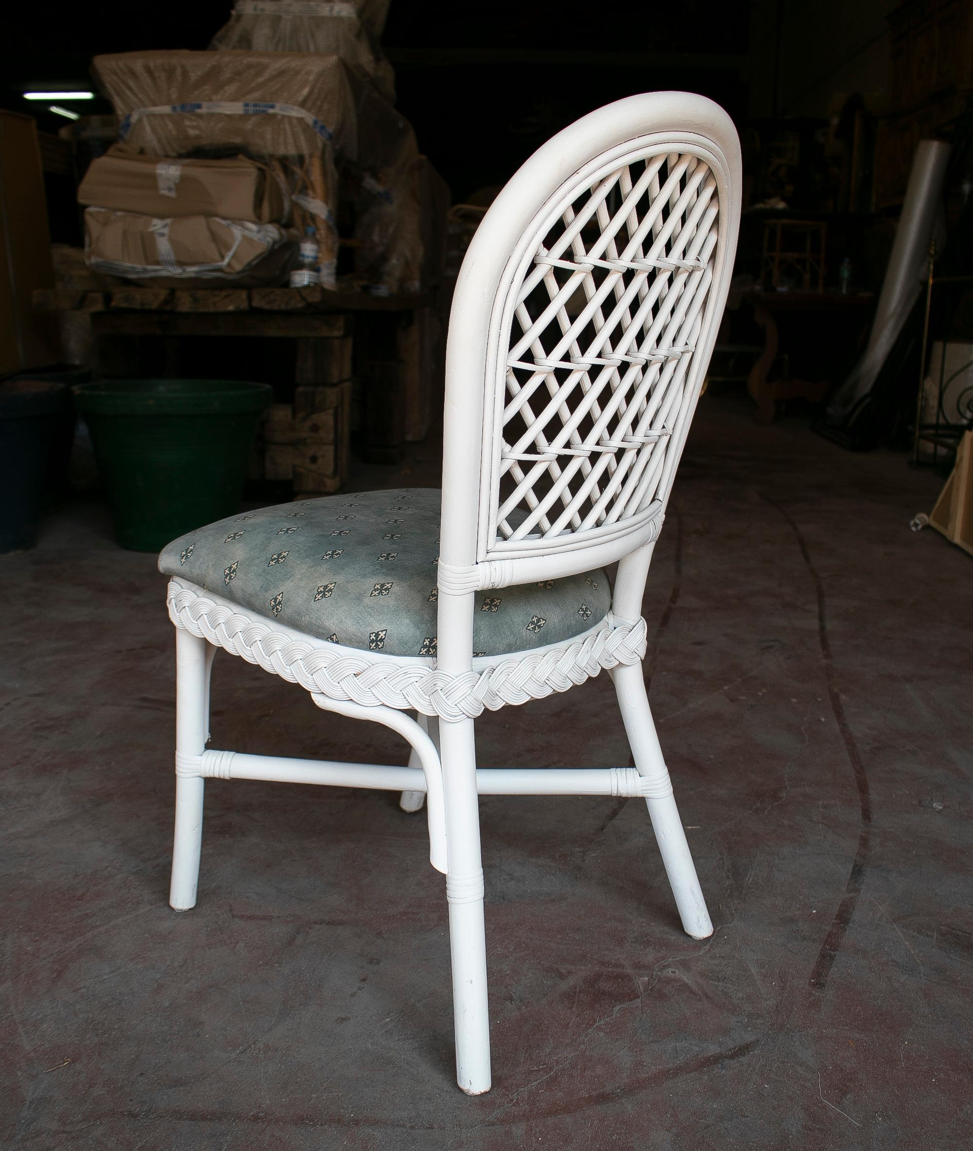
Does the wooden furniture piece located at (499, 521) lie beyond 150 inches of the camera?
No
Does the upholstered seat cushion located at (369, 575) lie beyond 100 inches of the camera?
No
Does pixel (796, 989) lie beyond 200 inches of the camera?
No
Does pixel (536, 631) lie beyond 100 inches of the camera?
No
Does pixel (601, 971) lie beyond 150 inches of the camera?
No
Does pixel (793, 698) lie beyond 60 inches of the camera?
Yes
